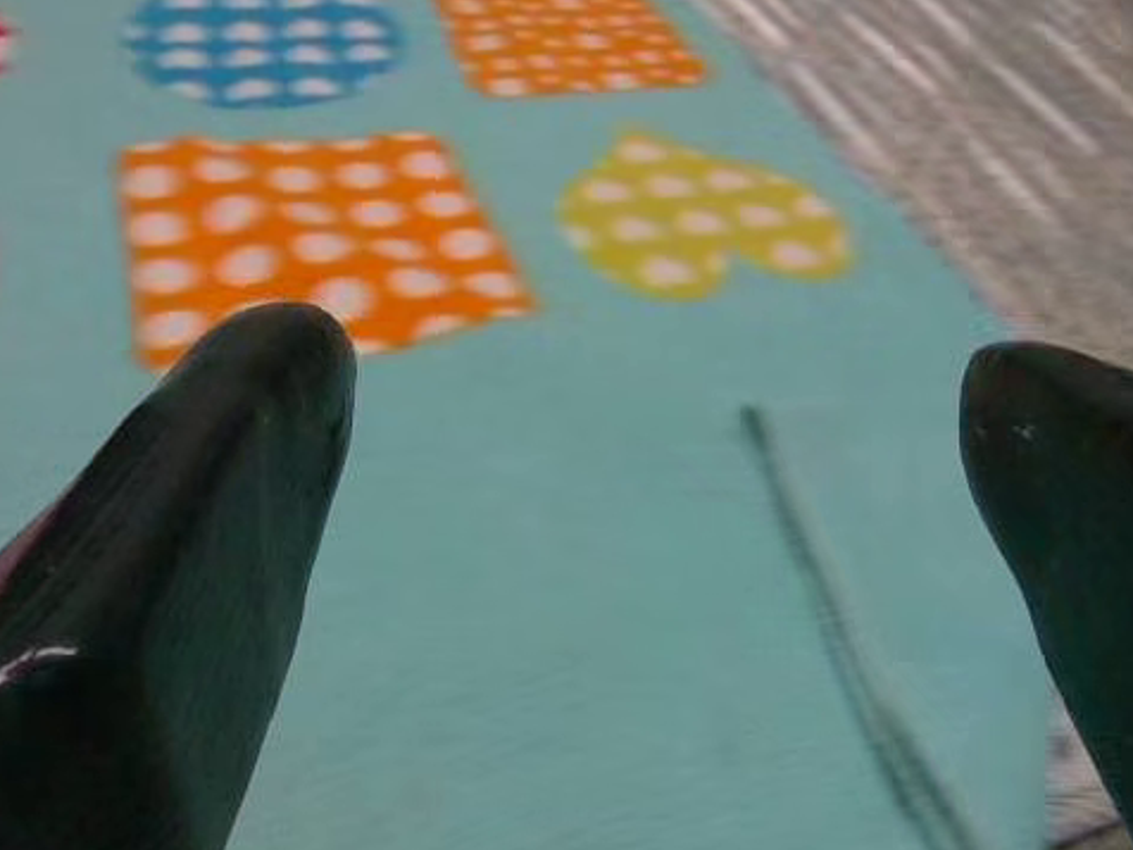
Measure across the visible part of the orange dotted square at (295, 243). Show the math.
Actual span ≈ 13.6 cm
Opposite edges: (132, 256), (493, 228)
Apparent span = √((493 - 132)² + (256 - 228)²) = 362 px
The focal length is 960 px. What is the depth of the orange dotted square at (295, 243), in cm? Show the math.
Distance from the camera = focal length · actual span / apparent span = 960 · 13.6 / 362 = 36.1 cm
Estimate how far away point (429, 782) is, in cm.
22.6
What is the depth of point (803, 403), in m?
0.345
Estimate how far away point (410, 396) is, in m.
0.316
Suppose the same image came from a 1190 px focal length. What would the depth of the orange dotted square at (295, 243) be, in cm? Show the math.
Distance from the camera = focal length · actual span / apparent span = 1190 · 13.6 / 362 = 44.7 cm
